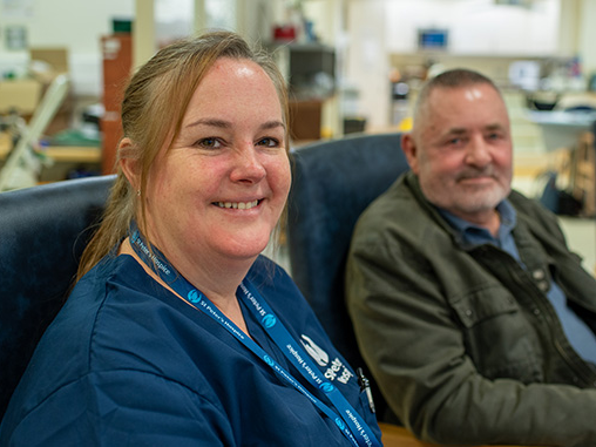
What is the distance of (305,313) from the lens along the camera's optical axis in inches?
45.4

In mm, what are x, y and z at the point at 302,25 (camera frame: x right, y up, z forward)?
(31, 1474, 5005)

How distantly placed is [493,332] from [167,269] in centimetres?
80

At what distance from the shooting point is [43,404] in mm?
668

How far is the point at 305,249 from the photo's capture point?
145cm

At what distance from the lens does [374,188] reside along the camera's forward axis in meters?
1.67

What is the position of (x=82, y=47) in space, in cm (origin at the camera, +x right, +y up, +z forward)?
(-189, 154, 596)

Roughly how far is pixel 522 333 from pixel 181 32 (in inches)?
99.3

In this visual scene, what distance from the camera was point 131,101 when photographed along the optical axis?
905mm

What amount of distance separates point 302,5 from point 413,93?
464 centimetres

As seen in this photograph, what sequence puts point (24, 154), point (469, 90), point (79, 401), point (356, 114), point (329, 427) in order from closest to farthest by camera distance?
point (79, 401), point (329, 427), point (469, 90), point (24, 154), point (356, 114)

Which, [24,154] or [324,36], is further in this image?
[324,36]

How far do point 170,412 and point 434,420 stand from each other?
2.30ft

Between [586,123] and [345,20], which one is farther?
[345,20]

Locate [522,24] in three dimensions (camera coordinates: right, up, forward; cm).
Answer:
(370, 329, 1099)

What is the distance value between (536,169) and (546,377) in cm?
842

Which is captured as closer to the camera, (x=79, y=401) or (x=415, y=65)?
(x=79, y=401)

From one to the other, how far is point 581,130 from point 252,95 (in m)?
6.05

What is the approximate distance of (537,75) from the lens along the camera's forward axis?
10461 millimetres

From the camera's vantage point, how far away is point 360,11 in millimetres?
10110

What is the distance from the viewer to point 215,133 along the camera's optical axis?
860 mm

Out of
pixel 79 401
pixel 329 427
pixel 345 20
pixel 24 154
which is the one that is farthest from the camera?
pixel 345 20

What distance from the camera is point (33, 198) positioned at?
96cm
